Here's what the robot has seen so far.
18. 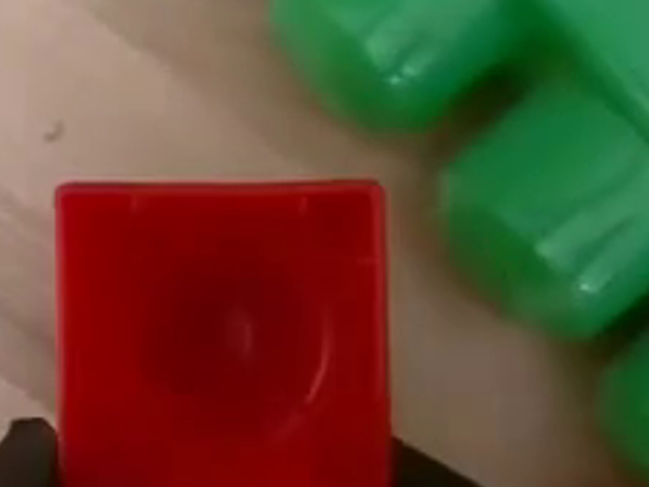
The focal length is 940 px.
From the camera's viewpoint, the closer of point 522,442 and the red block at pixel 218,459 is the red block at pixel 218,459.
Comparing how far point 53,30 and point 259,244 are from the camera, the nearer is point 259,244.
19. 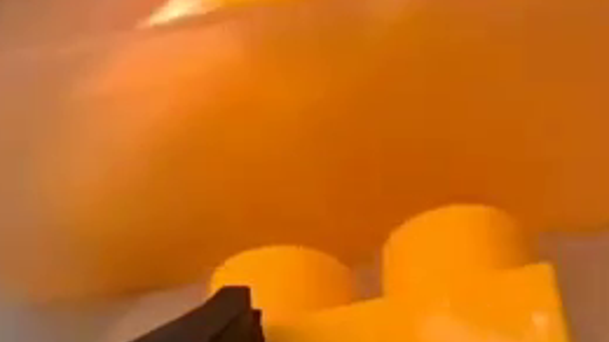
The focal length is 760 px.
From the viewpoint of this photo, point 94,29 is 253 millimeters away.
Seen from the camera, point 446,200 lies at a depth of 139 millimeters.
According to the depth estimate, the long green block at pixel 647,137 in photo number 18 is 103 millimeters from the camera.
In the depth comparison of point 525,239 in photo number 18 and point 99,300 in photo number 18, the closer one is point 99,300 in photo number 18.
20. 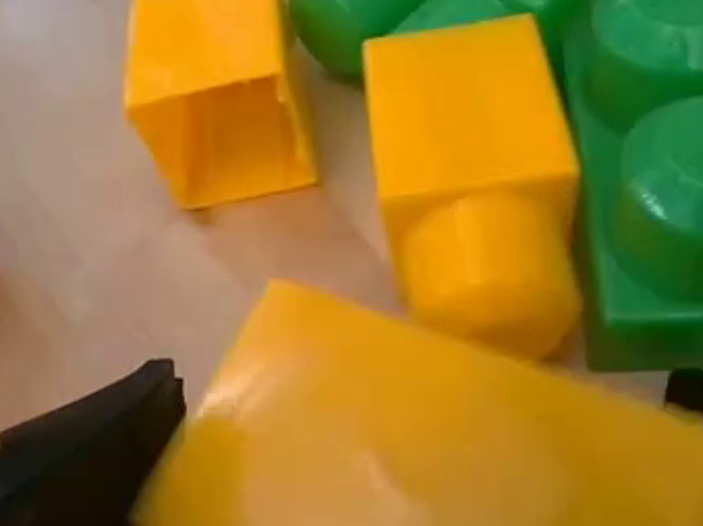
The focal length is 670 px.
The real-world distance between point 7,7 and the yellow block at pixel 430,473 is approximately 194 millimeters.
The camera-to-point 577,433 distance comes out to 73 millimeters.
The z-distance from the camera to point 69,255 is 145 millimeters.
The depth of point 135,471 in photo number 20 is 85 millimeters.
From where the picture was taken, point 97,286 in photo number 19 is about 172 millimeters away.
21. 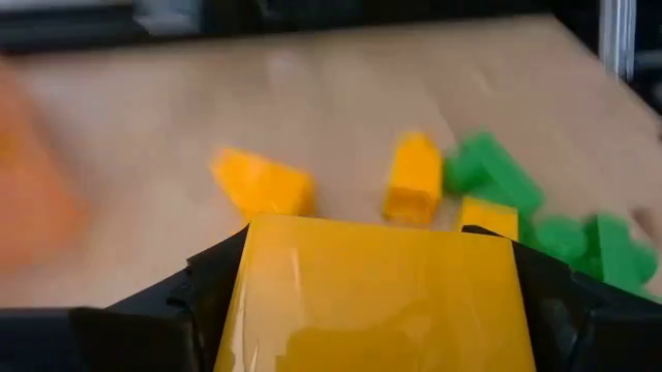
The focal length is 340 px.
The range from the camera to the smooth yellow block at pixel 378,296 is 68 millimeters.
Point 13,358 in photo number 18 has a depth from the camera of 120 millimeters.
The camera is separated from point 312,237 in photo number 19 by 153 millimeters.
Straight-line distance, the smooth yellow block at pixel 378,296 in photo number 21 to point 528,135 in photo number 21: 263 millimeters.
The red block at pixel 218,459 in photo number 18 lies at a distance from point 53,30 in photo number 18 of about 65 millimeters.
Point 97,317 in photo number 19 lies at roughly 171 millimeters from the camera.
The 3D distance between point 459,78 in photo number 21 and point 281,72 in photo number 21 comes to 168 millimeters.
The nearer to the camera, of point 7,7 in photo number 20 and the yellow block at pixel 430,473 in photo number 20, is the yellow block at pixel 430,473 in photo number 20.
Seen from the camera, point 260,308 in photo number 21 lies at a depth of 66 millimeters.
